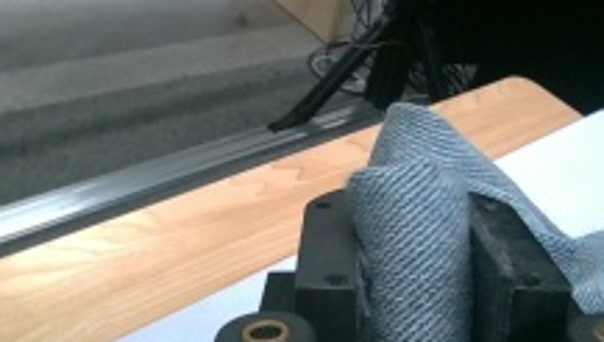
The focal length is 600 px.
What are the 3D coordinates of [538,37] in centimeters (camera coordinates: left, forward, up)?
(-52.7, 133.5, 29.4)

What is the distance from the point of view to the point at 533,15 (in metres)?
1.33

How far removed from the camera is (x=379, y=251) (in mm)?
88

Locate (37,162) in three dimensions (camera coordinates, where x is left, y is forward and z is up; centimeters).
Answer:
(58.0, 137.3, 1.5)

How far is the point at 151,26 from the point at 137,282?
1617mm

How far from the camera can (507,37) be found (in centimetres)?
141.4

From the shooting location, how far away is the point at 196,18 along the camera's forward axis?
1966 mm

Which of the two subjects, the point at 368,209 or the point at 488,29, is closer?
the point at 368,209

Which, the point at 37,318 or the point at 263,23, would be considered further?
the point at 263,23

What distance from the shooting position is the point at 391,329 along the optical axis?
3.30 inches

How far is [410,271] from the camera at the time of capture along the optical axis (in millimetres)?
86

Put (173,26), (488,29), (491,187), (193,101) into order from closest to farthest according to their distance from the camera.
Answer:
1. (491,187)
2. (488,29)
3. (193,101)
4. (173,26)

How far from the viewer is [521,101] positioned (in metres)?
0.64

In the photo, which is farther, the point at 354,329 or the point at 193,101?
the point at 193,101

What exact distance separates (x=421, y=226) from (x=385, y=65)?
158.7 cm

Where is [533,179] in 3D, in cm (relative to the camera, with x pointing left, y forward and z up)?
(-19.8, 50.4, -0.7)

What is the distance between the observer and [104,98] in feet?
5.20

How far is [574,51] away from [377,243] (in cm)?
131.6

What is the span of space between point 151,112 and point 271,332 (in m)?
1.55

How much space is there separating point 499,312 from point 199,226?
366mm

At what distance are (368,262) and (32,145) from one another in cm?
146.0

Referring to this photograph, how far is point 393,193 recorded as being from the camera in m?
0.09

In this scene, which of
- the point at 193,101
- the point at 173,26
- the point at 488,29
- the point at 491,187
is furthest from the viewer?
the point at 173,26
